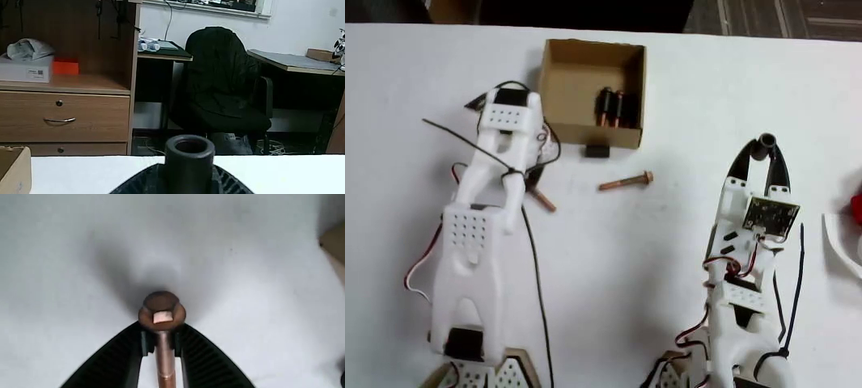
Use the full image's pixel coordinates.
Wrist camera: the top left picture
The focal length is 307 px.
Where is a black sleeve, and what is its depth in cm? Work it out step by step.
Location: (188, 182)
Edges: (167, 183), (211, 184)
Size in the image = √((211 - 167)² + (184 - 183)²) = 44 px
True size ≈ 1.8 cm
Distance = focal length · true size / size in the image = 307 · 1.8 / 44 = 12.6 cm
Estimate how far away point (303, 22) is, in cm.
223.3
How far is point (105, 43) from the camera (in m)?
1.37
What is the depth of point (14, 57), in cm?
118.6
